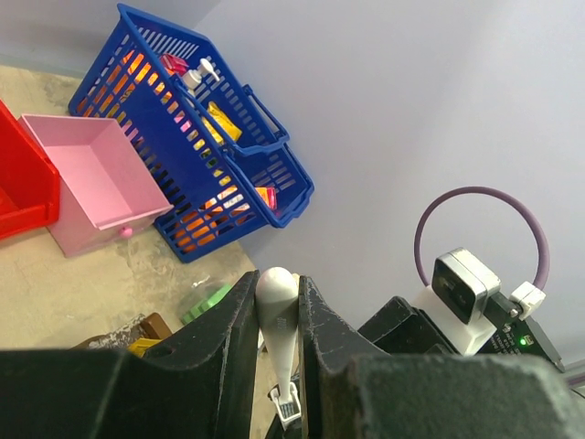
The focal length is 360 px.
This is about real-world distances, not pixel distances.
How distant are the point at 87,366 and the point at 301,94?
77.3 cm

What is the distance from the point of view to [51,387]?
0.102 ft

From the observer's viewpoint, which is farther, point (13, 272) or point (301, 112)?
point (301, 112)

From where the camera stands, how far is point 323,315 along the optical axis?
9.6 centimetres

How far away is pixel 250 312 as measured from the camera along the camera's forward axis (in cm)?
10.5

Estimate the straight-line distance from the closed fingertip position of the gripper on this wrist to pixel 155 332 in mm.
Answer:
288

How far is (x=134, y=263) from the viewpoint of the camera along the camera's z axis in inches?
21.22

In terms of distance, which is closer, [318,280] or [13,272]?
[13,272]

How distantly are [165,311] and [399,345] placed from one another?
0.388m

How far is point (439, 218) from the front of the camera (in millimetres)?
723

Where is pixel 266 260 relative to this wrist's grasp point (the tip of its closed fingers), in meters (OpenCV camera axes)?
(-0.069, 0.067, 0.714)

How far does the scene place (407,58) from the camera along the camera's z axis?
67.1 centimetres

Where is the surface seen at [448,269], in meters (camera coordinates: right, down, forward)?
(0.108, 0.034, 0.257)

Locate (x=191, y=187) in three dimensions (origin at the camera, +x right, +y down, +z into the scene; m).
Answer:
(-0.168, -0.055, 0.559)

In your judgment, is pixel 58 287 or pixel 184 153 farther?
pixel 184 153

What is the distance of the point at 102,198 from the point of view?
0.548m

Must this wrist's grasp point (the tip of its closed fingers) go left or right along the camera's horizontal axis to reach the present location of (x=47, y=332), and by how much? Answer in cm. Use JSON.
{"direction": "left", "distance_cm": 26.9}

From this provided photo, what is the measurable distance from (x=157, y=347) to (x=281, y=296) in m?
0.050

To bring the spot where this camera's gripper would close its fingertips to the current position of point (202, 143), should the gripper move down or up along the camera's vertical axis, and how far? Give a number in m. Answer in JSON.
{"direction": "up", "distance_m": 0.145}

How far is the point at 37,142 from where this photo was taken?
0.420 meters

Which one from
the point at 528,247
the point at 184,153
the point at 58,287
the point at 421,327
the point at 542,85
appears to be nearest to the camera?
the point at 421,327

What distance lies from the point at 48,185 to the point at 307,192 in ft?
1.471

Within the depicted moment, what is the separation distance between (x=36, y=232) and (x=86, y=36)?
0.393 metres

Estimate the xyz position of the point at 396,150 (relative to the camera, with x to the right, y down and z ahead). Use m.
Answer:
(0.198, -0.145, 0.719)

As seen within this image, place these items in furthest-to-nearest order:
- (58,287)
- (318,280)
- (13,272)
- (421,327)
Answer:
(318,280), (58,287), (13,272), (421,327)

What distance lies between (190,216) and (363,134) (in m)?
0.383

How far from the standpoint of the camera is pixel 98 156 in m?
0.578
